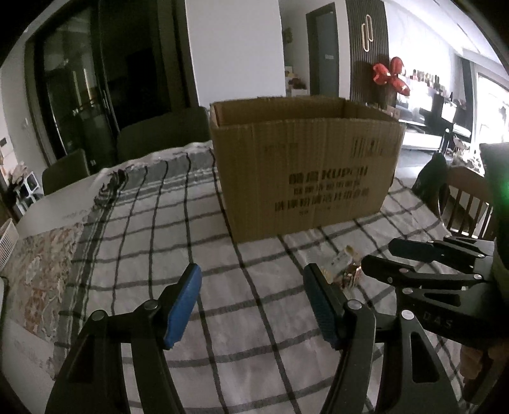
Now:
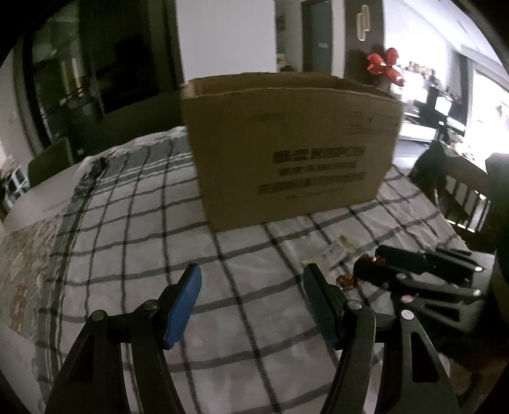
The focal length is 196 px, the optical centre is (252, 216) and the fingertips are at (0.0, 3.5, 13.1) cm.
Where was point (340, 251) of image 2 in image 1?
[346, 259]
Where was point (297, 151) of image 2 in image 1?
[309, 173]
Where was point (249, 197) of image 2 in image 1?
[267, 213]
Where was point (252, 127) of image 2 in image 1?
[270, 154]
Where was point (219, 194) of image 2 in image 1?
[240, 210]
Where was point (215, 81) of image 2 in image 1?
[233, 106]
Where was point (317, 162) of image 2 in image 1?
[326, 182]
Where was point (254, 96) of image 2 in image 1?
[271, 128]
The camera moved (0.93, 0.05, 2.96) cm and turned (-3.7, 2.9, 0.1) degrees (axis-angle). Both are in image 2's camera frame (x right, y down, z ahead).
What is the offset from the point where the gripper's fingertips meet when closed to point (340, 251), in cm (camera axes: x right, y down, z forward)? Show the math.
In image 1: (346, 259)
Lens distortion: too large to triangulate
Depth by eye ≈ 18.6 cm
Right of the camera ≈ 9.1 cm
Down from the camera ≈ 3.6 cm
From the fingertips = (right, down, depth) - fingertips = (9.1, 3.6, 18.6) - (0.0, 3.5, 13.1) = (9.1, 0.1, 5.5) cm
Would the fingertips close on that exact spot? no
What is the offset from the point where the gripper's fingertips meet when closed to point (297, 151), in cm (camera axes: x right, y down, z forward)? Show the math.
In image 1: (309, 173)
Lens distortion: small
Without the rotation = (309, 173) rotated by (3.7, -2.9, -0.1) degrees = (299, 160)
Shift in y = 160 - 151 = 9 px, too small to triangulate
Depth by eye ≈ 16.4 cm
Right of the camera ≈ 4.0 cm
Down from the camera ≈ -5.8 cm
From the fingertips = (right, down, depth) - fingertips = (4.0, -5.8, 16.4) - (0.0, 3.5, 13.1) = (4.0, -9.3, 3.3) cm
Would the fingertips close on that exact spot? no
